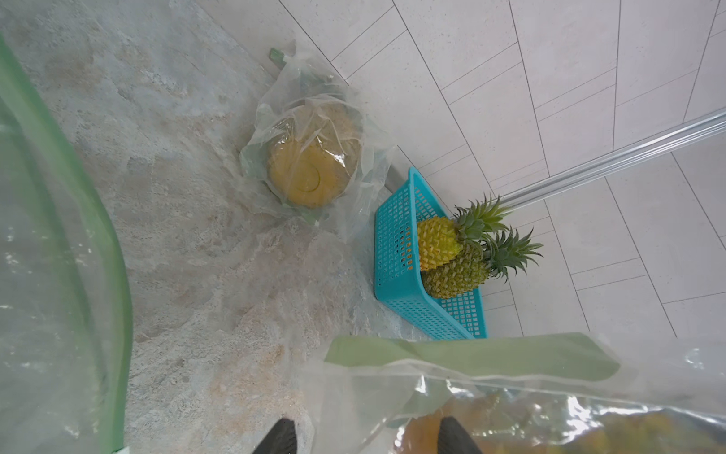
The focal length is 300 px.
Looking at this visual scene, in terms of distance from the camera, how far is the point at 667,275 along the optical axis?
58.9 centimetres

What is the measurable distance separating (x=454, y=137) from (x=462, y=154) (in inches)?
2.08

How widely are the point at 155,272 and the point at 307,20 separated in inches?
14.97

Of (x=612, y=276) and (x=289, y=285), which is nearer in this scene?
(x=289, y=285)

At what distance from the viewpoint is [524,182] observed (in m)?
0.763

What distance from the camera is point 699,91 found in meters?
0.572

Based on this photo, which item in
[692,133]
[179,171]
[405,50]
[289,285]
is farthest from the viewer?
[692,133]

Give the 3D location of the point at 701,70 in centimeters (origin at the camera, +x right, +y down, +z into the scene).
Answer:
(58.9, -25.2, 53.8)

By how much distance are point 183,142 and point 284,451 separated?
12.35 inches

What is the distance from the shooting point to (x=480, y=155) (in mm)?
682

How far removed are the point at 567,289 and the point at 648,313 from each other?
0.143 metres

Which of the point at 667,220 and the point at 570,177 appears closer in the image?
the point at 667,220

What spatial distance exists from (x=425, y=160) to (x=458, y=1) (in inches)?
11.29

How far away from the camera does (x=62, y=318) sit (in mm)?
195

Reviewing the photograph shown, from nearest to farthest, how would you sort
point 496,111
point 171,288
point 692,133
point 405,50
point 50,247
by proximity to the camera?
point 50,247 → point 171,288 → point 405,50 → point 496,111 → point 692,133

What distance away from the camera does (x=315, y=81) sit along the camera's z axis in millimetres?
438

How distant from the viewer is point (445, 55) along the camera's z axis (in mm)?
504

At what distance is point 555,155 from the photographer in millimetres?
696

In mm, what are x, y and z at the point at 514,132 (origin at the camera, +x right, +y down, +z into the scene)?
(313, -180, 634)

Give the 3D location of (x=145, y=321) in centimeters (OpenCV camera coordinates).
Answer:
(-16.7, 6.9, 23.0)

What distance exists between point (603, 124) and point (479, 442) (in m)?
0.740

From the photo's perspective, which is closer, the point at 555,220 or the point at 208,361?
the point at 208,361

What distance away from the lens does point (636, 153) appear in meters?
0.677
